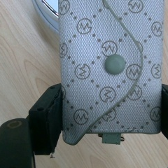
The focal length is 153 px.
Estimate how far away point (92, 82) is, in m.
0.081
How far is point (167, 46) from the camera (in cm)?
27.3
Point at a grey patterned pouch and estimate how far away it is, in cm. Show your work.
Position in the image: (112, 66)
Edge pixels: (61, 72), (160, 72)
Apparent size = 160 - 61 = 99 px
Real size ≈ 5.3 cm
Depth = focal length × real size / apparent size = 153 × 5.3 / 99 = 8.2 cm
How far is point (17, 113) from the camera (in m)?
0.210
